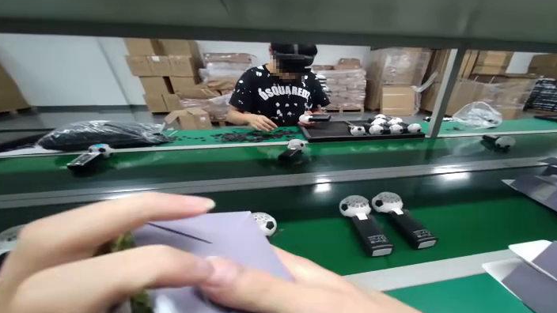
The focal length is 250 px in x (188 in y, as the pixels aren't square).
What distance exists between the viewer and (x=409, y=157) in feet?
3.773

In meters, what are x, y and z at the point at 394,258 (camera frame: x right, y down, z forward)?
(0.188, 0.221, 0.348)

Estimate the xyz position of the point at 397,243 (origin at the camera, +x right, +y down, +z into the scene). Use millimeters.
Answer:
(203, 198, 371)

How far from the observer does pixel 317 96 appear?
1467 millimetres

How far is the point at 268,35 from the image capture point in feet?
3.679

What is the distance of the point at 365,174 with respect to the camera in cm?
124.4

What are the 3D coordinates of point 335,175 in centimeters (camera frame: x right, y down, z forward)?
(31.0, 13.7, 129.3)

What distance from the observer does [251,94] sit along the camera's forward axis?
135.4cm

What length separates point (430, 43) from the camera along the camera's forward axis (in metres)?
0.945

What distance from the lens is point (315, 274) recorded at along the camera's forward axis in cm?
12.6

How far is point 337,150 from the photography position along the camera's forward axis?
122.2 centimetres

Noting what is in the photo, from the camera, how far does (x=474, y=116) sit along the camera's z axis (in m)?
1.289
